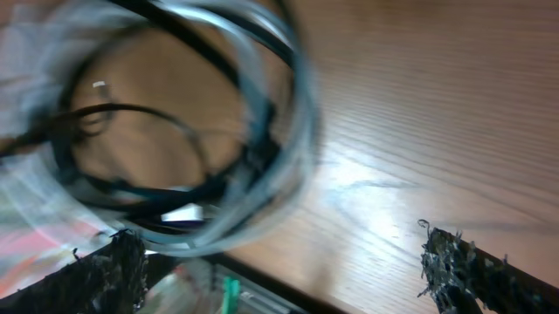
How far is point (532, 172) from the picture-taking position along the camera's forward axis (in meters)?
0.22

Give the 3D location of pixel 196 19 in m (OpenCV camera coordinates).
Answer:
(-0.093, -0.157, 0.326)

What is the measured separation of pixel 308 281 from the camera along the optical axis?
0.37 metres

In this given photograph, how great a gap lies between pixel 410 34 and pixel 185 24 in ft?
0.81

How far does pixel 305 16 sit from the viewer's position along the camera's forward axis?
0.27 meters

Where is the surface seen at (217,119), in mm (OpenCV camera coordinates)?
(-74, -46, 357)

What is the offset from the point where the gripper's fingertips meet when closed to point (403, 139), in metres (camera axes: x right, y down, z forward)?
(0.117, -0.050, 0.166)

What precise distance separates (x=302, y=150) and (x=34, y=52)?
537 millimetres

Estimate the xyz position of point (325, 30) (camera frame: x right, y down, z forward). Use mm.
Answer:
(45, -116, 263)

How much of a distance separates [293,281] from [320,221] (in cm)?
11.1

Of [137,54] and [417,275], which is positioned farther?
[137,54]

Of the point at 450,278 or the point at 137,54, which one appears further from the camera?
the point at 137,54

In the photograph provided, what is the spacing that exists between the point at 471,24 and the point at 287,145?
194 millimetres

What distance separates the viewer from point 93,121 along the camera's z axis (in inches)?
19.24

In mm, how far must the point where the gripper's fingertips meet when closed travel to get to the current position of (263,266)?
334

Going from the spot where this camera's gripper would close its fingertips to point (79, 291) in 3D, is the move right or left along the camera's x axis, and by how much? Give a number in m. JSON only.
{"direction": "left", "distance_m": 0.047}

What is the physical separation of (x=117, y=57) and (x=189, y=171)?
0.644ft

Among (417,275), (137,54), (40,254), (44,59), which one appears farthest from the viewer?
(40,254)

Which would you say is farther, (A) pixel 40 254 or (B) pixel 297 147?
(A) pixel 40 254

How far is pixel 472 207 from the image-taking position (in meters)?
0.25

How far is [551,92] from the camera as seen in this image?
0.665ft

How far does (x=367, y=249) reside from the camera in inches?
12.43

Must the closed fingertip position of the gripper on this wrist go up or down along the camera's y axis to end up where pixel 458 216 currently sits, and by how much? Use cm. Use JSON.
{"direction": "down", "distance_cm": 2.2}

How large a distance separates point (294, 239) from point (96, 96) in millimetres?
393

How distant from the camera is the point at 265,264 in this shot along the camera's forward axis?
40.2 cm

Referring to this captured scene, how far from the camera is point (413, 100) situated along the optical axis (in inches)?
9.71

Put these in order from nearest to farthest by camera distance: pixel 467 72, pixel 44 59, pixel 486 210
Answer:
pixel 467 72, pixel 486 210, pixel 44 59
